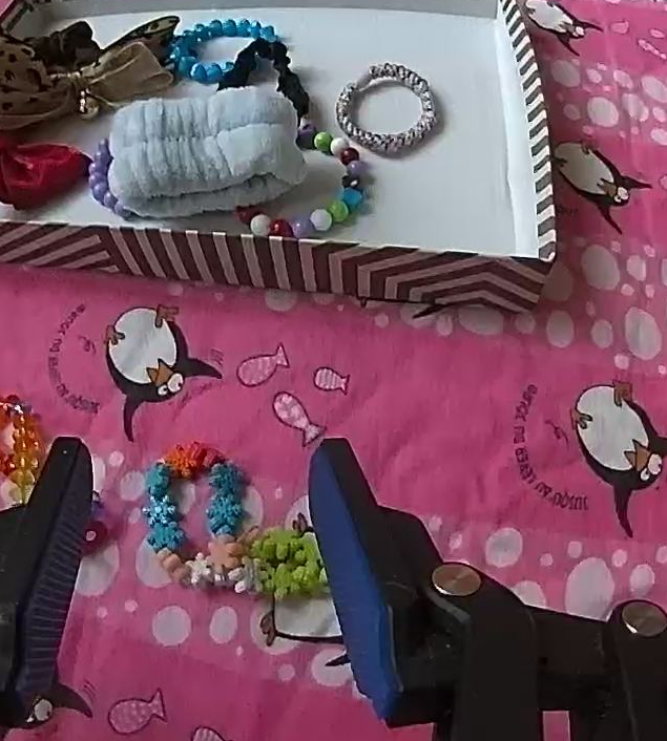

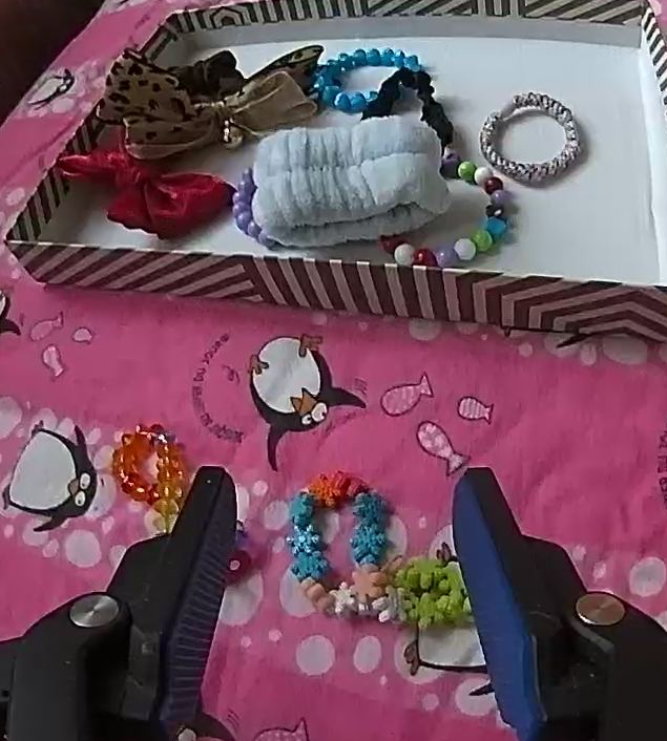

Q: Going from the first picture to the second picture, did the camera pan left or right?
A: Left.
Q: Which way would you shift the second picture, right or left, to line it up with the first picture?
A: Left.
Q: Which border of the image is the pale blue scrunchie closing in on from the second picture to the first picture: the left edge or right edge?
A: Left edge.
